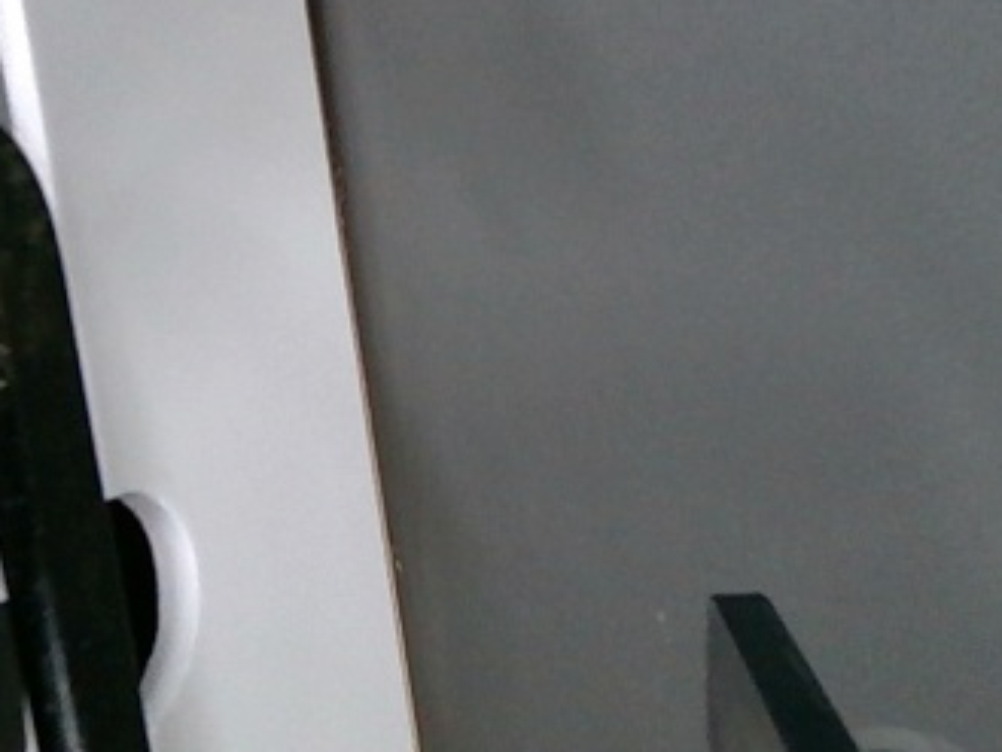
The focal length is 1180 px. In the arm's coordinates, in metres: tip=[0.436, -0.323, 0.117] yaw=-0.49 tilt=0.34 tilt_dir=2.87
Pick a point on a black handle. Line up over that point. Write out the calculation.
Black handle: pixel (22, 366)
Spot straight below the gripper: (569, 408)
Gap right in the image ≈ -0.025 m
Gap up in the image ≈ 0.053 m
Image right, in the arm's axes = (cos(yaw), sin(yaw)) = (cos(-0.49), sin(-0.49)) = (0.882, -0.471)
Image up, in the arm's axes = (-sin(yaw), cos(yaw)) = (0.471, 0.882)
Move = gap right × image right + gap up × image up = -0.025 × (0.882, -0.471) + 0.053 × (0.471, 0.882) = (0.003, 0.059) m
Target = tip + move = (0.436, -0.323) + (0.003, 0.059) = (0.439, -0.264) m
Length of the move = √(0.003² + 0.059²) = 0.059 m
Lined up to begin with (within 0.02 m)? 0.059 ≥ 0.02, so no
